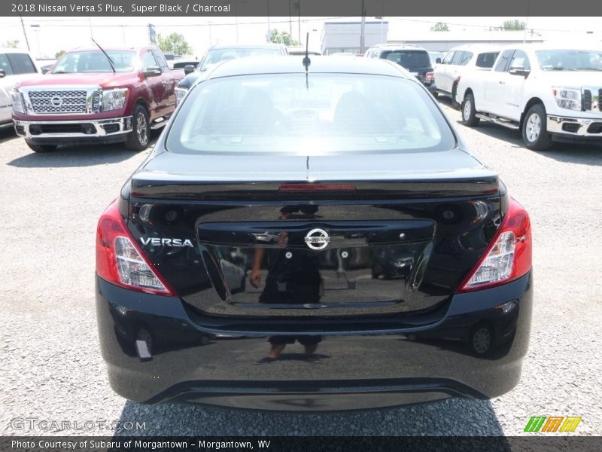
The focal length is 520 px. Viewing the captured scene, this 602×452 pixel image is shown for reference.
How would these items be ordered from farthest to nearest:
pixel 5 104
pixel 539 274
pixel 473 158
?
pixel 5 104, pixel 539 274, pixel 473 158

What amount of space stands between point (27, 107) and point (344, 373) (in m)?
8.88

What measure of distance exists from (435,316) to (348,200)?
559 millimetres

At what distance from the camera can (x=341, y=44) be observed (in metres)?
74.8

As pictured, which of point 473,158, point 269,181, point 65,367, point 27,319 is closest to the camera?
point 269,181

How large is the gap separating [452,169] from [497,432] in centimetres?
133

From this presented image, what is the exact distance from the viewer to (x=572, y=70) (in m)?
9.56

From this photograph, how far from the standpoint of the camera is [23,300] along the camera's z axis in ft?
12.8

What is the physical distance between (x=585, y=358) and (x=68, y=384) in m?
2.99

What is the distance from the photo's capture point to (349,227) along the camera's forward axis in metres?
1.89

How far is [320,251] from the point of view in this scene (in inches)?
75.0

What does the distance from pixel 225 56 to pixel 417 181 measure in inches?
428

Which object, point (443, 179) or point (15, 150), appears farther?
point (15, 150)

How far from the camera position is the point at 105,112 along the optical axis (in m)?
8.92

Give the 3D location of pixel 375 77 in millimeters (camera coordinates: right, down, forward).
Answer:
(452, -902, 3154)

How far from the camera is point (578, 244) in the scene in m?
4.95

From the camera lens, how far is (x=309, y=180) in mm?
1896

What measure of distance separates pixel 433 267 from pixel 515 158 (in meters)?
7.76

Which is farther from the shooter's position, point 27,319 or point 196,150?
point 27,319

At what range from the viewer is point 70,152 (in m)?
9.93

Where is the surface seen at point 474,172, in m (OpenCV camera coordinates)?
(0.68, -0.21, 2.02)

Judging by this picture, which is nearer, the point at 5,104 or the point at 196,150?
the point at 196,150

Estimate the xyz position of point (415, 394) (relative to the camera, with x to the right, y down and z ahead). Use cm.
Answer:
(44, 64, 198)
